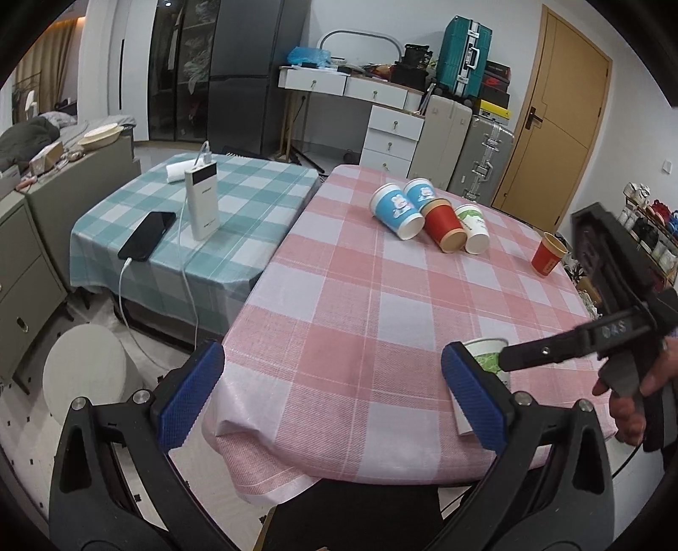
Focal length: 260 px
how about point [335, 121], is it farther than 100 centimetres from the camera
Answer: Yes
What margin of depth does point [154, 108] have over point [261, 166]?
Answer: ~88.3 centimetres
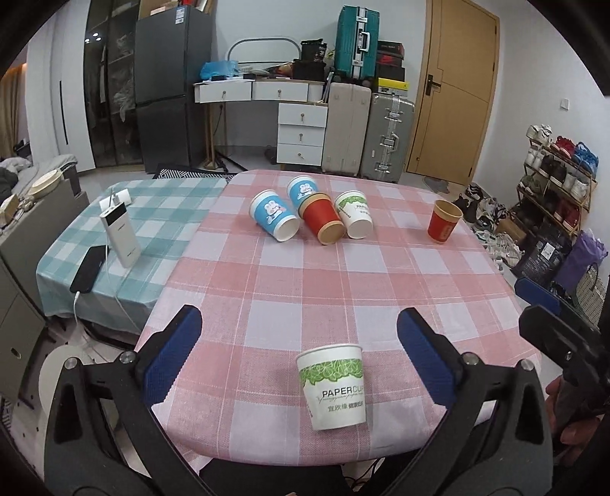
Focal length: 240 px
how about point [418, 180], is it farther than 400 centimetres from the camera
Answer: No
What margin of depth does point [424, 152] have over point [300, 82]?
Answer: ~73.8 centimetres
